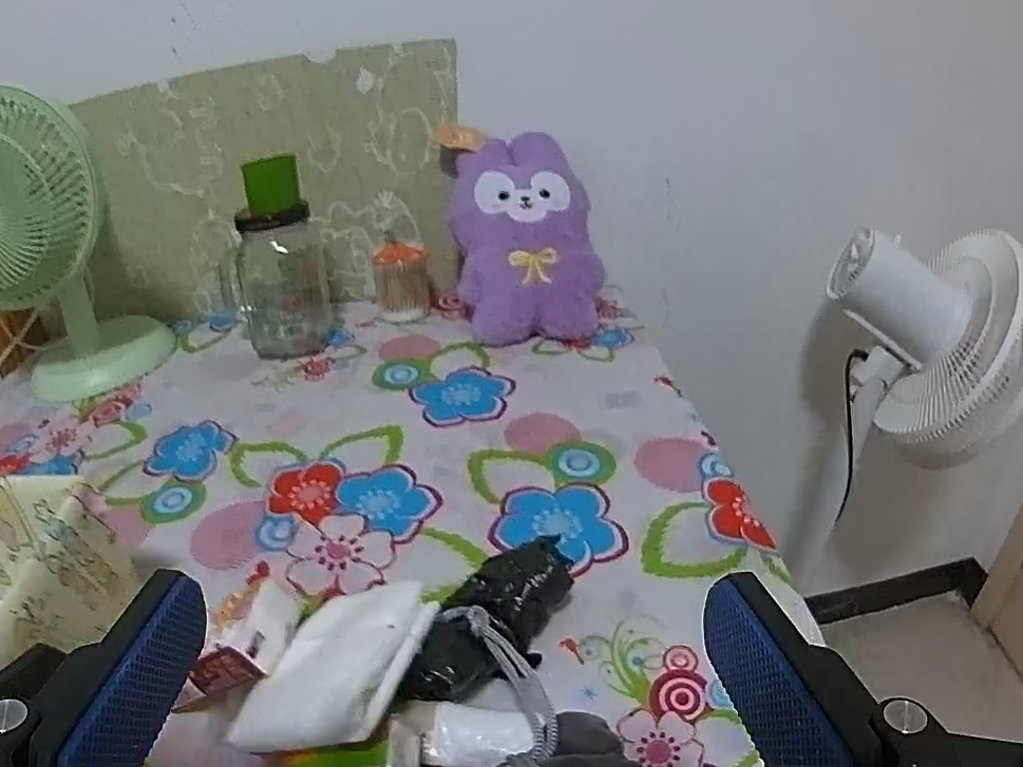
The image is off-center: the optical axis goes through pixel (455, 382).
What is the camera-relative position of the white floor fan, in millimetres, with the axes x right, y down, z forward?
(541, -77, 527)
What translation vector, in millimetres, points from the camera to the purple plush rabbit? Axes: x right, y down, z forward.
(70, -112, 573)
